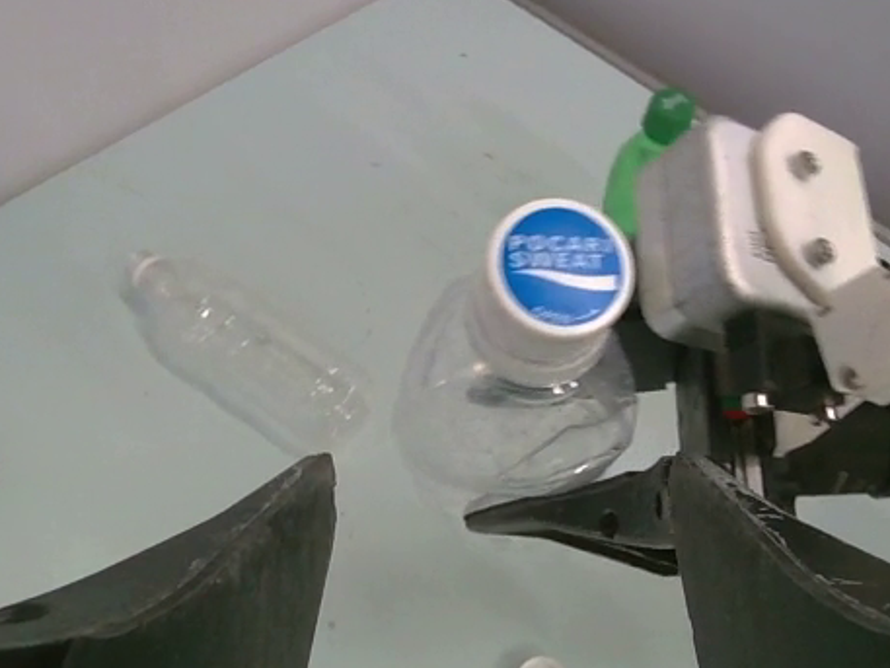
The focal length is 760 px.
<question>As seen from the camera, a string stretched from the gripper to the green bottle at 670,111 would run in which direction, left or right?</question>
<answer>right</answer>
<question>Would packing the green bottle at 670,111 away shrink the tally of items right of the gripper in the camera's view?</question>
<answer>yes</answer>
